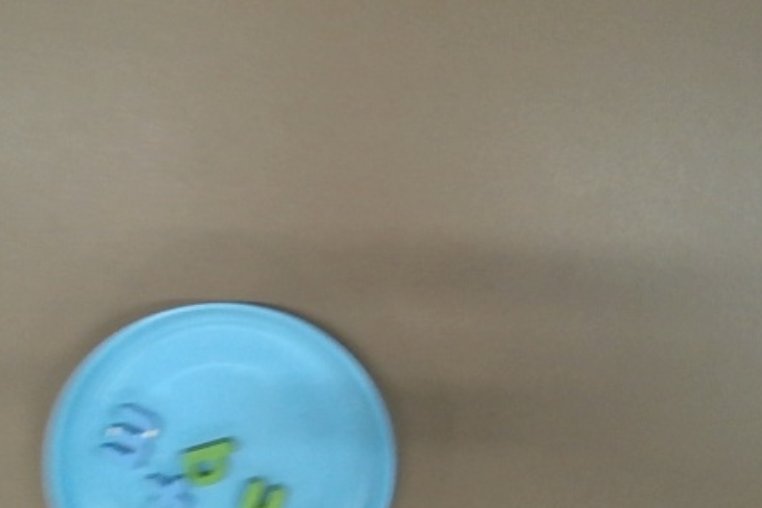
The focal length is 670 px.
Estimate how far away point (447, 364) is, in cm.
41.4
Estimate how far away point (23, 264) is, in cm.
38.4
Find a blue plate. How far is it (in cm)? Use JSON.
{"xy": [221, 455], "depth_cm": 39.9}
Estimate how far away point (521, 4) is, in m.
0.38
